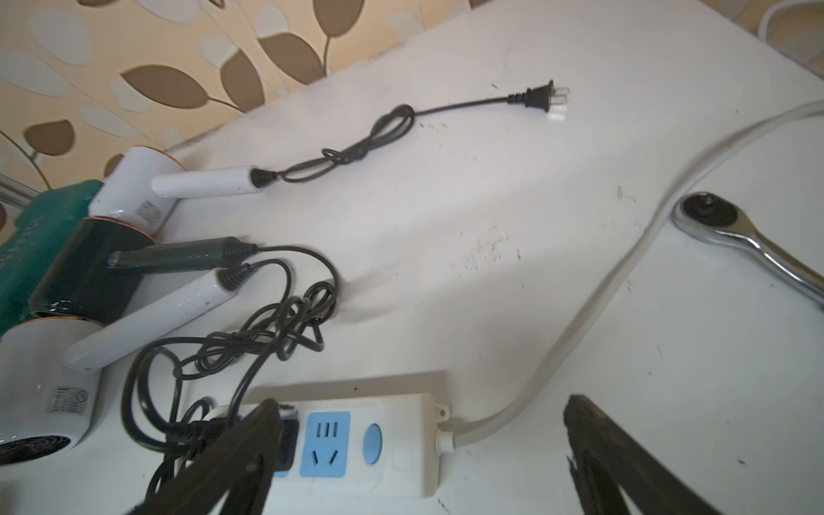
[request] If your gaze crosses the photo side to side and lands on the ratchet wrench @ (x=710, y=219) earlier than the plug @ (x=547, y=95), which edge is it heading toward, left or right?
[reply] Left
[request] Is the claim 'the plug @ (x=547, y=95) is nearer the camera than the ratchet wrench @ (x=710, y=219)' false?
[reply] Yes
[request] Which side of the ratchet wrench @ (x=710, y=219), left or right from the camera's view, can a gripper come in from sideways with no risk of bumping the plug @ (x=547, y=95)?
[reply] Right
